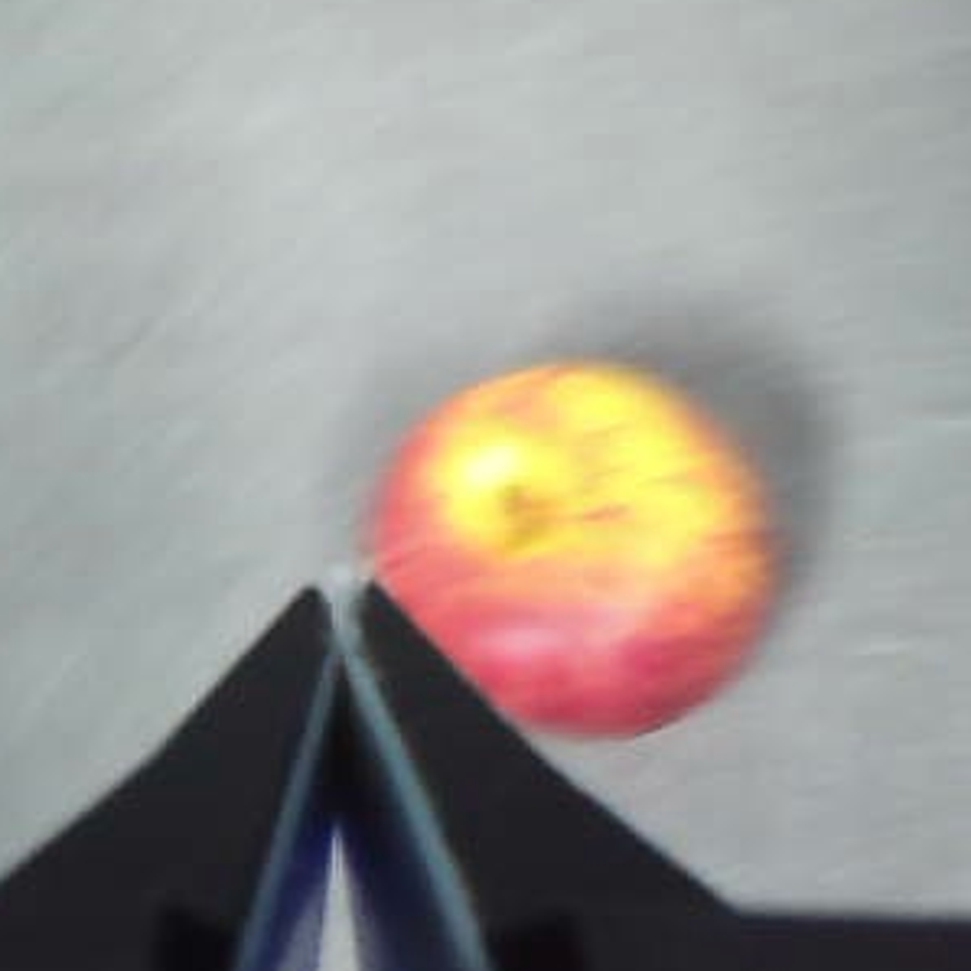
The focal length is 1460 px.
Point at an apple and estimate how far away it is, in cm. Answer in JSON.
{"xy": [571, 529], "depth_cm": 27.6}
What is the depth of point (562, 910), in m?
0.08
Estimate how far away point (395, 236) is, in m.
0.38
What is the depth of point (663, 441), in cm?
28.2
